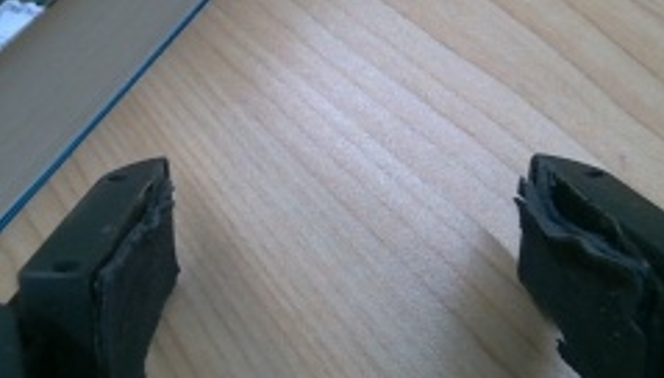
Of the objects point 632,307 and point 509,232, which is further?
point 509,232

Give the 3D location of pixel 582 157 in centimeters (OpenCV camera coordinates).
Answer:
(4.9, -0.6, 12.2)

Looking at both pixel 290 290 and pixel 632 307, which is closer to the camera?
pixel 632 307

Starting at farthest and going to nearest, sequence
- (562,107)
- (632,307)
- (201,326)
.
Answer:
(562,107) > (201,326) > (632,307)

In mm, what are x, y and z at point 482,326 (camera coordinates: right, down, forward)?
(25, 23, 106)

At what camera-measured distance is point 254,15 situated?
135mm

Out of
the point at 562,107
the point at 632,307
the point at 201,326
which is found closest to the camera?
the point at 632,307

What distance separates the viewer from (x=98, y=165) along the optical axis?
0.116 m

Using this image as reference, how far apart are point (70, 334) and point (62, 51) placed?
0.191 ft

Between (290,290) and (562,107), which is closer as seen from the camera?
(290,290)

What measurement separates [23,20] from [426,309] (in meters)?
0.081

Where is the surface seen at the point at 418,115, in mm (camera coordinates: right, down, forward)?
(18, -15, 125)

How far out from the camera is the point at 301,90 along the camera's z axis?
126 millimetres

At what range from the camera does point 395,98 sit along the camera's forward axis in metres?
0.126

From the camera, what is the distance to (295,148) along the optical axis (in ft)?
0.393

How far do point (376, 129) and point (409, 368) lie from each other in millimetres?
47

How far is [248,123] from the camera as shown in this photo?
0.400 feet

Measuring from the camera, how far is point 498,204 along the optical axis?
116 millimetres

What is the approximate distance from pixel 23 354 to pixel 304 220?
60 millimetres

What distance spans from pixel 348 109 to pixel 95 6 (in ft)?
0.172

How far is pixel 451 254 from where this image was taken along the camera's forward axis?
4.39 inches

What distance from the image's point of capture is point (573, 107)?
128 millimetres
